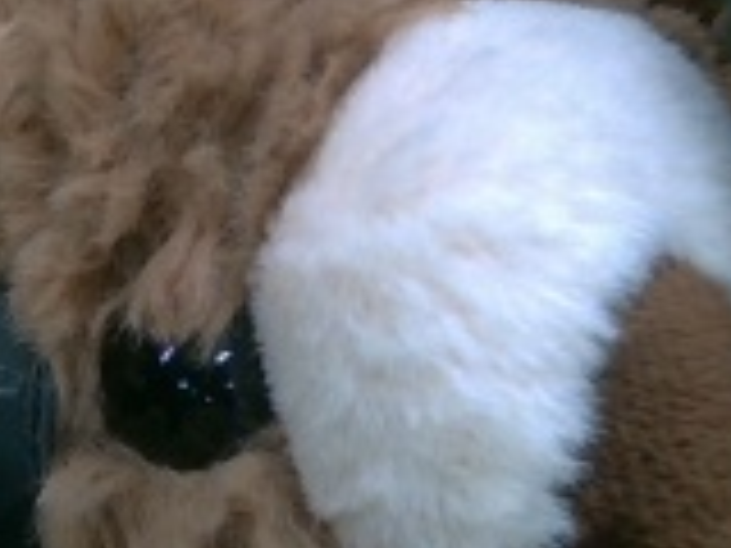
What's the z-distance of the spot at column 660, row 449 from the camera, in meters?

0.072 m

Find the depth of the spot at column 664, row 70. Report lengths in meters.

0.088 m

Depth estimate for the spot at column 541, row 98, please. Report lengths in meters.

0.083 m

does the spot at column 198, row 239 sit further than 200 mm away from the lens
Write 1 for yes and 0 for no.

0

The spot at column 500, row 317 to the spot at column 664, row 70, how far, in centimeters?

2.9 cm

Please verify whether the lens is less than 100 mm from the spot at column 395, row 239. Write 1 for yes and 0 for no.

1

